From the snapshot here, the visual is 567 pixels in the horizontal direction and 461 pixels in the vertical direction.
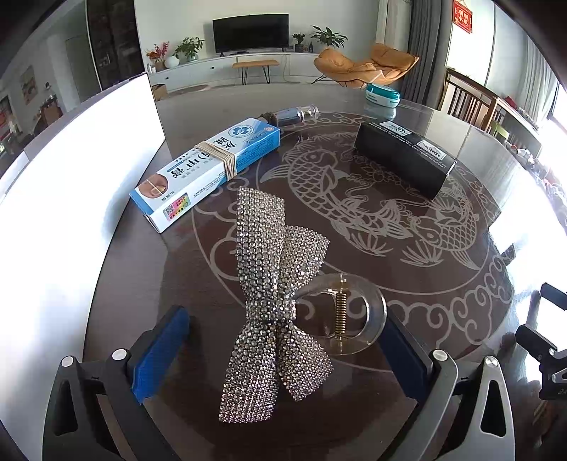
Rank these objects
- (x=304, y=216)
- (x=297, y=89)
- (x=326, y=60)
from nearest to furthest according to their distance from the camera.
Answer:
(x=304, y=216) → (x=297, y=89) → (x=326, y=60)

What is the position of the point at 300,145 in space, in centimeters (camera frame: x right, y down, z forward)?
(2.1, -9.9, 20.1)

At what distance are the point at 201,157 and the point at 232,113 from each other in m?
0.170

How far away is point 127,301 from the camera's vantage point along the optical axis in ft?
0.339

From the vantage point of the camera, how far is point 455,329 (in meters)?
0.097

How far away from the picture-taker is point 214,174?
14.2cm

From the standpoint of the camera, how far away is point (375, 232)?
139 mm

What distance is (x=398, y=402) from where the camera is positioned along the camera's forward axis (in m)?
0.078

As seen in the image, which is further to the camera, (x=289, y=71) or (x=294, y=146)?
(x=289, y=71)

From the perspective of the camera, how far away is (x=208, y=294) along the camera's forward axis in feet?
0.364

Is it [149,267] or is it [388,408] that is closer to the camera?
[388,408]

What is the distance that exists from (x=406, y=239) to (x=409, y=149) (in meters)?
0.079

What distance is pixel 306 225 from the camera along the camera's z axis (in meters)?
0.141

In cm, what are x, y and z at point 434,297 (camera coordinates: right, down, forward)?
(9.9, 3.3, 11.1)

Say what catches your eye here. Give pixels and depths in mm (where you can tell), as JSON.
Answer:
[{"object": "blue-and-white box", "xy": [209, 170], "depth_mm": 135}, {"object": "white container", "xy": [71, 177]}, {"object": "black box", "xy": [404, 160], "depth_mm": 153}, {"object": "rhinestone bow hair clip", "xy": [273, 301]}, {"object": "glass-topped desk", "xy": [443, 270]}]

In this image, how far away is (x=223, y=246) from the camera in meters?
0.128

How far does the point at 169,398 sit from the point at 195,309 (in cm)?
5.1

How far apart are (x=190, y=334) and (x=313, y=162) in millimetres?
165
